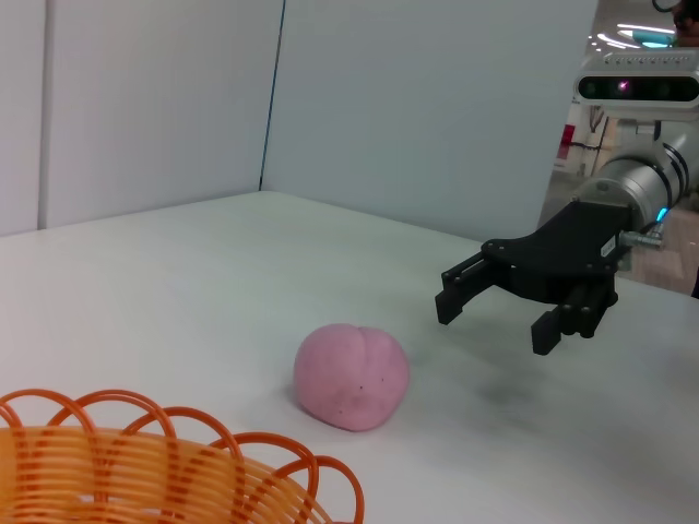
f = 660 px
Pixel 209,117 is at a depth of 79cm.
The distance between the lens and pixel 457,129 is 85cm.
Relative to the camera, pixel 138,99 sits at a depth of 67cm.
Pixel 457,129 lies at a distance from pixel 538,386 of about 46cm.
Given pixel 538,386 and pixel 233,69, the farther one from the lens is pixel 233,69.
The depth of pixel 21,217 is 58cm.
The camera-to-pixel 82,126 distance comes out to 61cm.
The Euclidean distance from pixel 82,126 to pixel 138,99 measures 8cm.
